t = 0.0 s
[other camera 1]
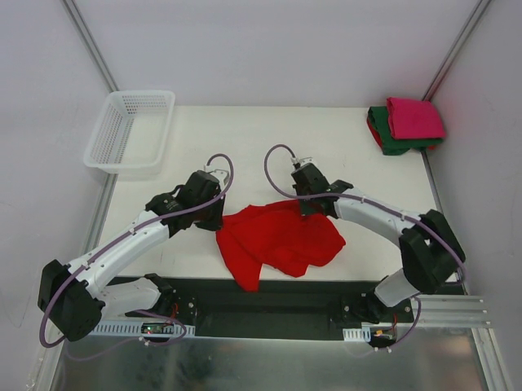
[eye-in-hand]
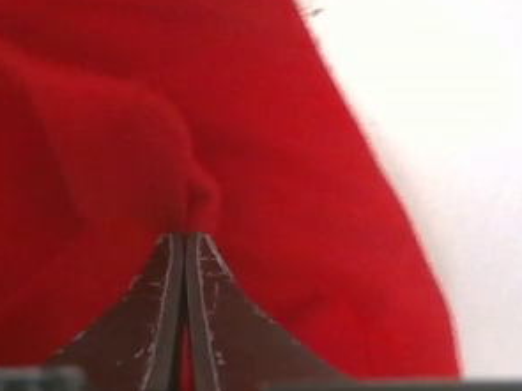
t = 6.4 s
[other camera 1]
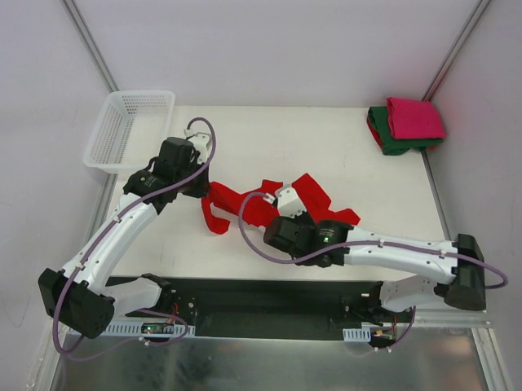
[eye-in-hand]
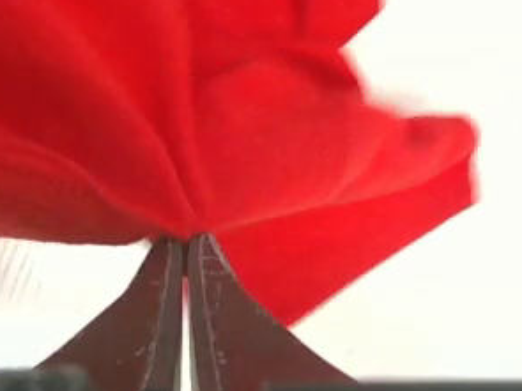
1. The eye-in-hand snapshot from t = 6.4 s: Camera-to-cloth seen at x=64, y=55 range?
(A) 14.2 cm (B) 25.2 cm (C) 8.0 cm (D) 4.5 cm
B
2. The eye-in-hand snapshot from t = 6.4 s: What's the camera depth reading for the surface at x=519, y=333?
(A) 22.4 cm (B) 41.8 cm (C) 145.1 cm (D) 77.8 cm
B
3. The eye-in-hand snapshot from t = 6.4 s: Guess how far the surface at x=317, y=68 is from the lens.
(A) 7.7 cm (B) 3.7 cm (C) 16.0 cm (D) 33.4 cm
D
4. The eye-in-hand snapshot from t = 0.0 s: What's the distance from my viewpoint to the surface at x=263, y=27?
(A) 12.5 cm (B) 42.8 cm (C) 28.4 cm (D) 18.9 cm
D
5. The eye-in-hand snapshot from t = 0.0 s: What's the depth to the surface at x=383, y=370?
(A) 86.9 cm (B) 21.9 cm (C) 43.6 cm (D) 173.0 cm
B
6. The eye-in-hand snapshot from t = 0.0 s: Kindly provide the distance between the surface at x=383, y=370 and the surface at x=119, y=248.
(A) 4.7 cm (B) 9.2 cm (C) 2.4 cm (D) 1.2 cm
B
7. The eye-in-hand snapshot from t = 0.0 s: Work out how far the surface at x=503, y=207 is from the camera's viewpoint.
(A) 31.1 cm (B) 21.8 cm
B
